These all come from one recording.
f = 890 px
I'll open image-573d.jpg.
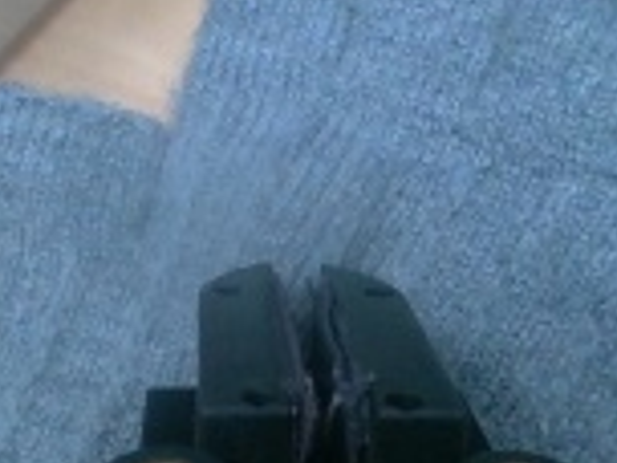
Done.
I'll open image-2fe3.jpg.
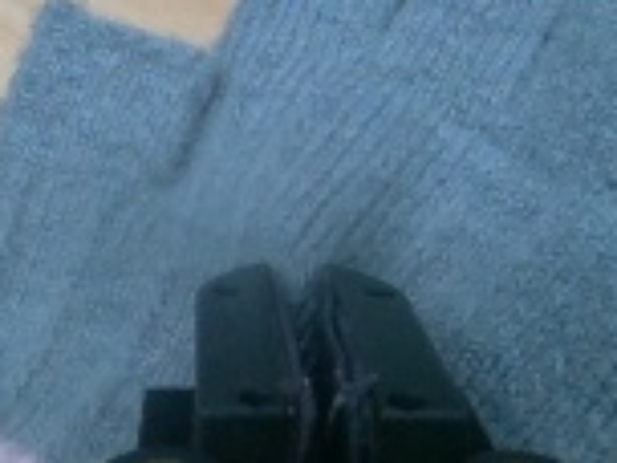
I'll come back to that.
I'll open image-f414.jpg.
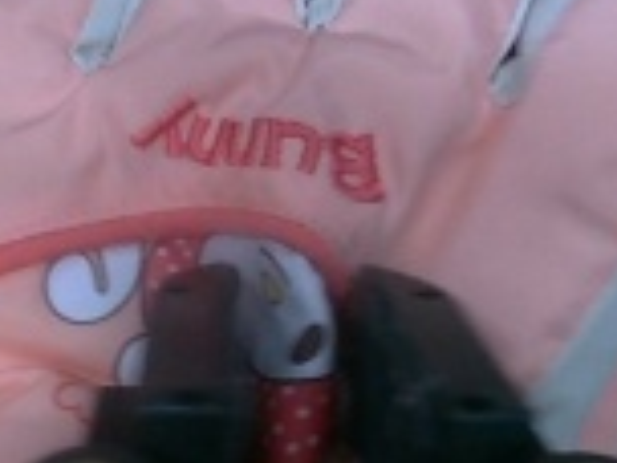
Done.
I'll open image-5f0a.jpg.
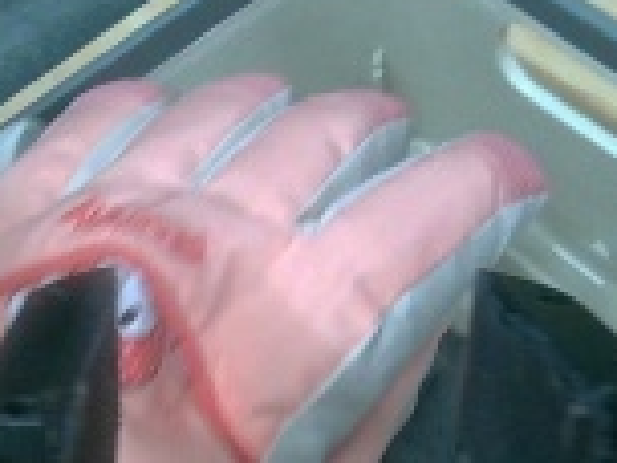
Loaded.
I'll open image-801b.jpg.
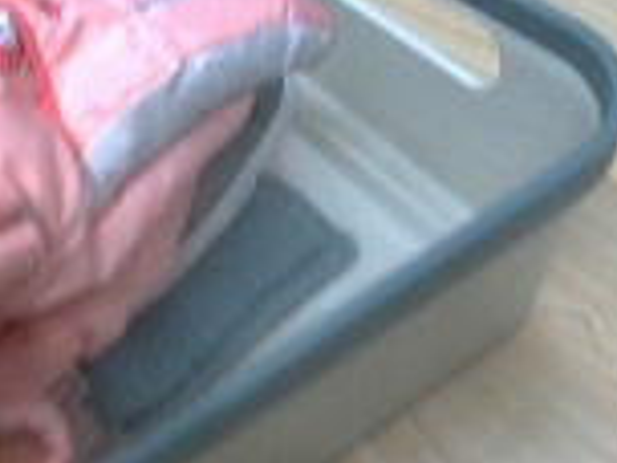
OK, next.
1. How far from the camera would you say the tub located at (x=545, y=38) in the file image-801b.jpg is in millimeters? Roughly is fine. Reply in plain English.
Its depth is about 255 mm.
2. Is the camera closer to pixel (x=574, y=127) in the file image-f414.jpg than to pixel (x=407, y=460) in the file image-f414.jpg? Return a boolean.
False
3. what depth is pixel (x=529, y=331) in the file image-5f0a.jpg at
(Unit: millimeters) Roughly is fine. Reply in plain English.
89 mm.
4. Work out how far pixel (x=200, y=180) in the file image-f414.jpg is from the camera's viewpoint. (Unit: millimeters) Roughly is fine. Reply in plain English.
Depth: 100 mm.
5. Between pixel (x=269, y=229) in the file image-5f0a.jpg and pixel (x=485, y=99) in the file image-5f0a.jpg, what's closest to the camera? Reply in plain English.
Pixel (x=269, y=229) in the file image-5f0a.jpg, by the look of it.
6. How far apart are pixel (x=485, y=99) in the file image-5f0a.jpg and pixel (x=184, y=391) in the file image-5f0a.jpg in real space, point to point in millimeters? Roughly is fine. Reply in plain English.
About 152 mm apart.
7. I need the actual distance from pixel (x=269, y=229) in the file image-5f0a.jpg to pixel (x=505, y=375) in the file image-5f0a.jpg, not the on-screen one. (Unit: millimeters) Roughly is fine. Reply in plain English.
Around 85 mm, point to point.
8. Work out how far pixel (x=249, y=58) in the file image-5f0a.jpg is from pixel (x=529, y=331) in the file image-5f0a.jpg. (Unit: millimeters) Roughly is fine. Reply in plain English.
Around 189 mm, point to point.
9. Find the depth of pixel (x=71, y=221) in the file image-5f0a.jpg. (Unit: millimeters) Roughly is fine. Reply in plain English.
I'd say 173 mm.
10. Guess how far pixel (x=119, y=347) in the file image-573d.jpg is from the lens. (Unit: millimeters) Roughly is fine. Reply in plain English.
It's roughly 103 mm from the lens.
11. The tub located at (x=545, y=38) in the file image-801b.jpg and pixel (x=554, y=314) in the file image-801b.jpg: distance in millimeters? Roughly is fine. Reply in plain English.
They're about 91 mm apart.
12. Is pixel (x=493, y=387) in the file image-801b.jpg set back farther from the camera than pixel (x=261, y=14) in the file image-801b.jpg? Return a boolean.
True
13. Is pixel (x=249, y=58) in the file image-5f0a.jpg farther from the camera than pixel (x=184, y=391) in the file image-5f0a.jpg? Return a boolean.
True
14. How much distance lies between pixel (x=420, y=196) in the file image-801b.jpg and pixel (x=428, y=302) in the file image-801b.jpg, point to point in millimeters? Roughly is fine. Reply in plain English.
Somewhere around 122 mm.
